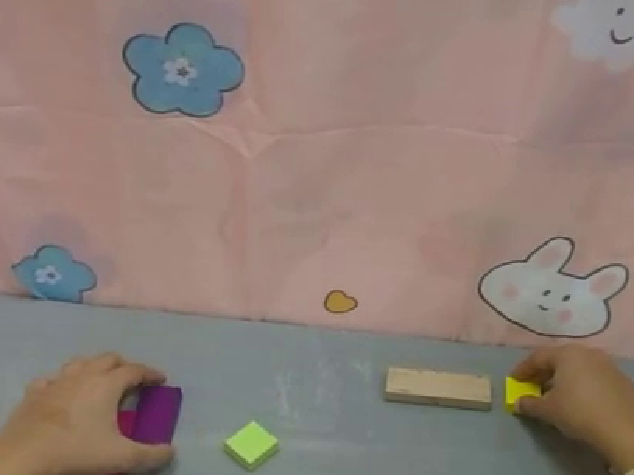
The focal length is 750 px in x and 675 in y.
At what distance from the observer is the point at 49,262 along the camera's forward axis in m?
0.711

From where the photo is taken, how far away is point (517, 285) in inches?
25.46

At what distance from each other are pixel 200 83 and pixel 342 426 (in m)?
0.322

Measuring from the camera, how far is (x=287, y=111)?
1.874 ft

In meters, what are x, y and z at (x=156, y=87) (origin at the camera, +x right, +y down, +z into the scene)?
(-0.117, -0.123, 0.570)

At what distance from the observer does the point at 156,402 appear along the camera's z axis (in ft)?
2.089

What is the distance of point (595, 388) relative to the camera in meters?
0.534

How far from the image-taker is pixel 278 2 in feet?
1.697

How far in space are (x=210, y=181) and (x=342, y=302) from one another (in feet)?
0.575

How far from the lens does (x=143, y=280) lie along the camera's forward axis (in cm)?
70.9

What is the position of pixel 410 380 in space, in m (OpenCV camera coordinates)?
(0.082, 0.137, 0.645)

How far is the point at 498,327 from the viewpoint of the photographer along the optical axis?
0.680 meters

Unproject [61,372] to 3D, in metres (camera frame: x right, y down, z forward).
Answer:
(-0.196, 0.117, 0.607)

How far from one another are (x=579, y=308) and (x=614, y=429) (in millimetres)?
168

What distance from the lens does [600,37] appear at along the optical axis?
489 millimetres
